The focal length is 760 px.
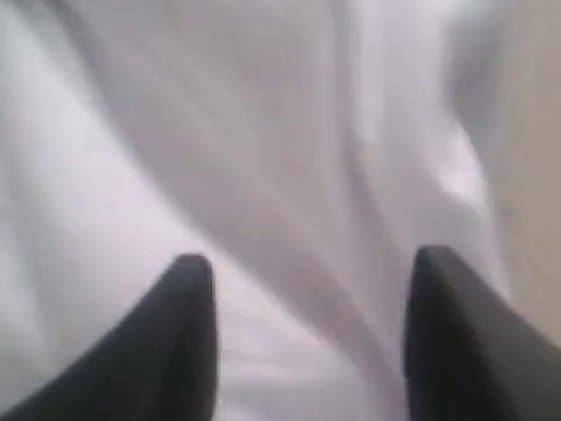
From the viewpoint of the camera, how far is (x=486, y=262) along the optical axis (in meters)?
0.220

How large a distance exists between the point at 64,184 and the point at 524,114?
0.138 m

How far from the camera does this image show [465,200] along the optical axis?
22.4 centimetres

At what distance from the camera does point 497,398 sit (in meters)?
0.077

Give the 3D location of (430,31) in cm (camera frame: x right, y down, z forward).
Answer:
(4.4, -5.2, 22.0)

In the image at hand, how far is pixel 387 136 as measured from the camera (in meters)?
0.209

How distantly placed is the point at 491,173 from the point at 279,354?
8.3 centimetres

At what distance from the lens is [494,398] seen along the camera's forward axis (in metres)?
0.077

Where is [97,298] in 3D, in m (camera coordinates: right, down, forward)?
(-0.052, 0.025, 0.222)

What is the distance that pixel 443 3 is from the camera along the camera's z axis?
22.3cm

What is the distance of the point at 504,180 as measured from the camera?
225mm

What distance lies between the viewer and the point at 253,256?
0.691 ft

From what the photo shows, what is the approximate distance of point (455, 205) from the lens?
222 millimetres

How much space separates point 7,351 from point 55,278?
2.4cm

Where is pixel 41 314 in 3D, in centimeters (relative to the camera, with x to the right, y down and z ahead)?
(-6.8, 2.9, 22.3)
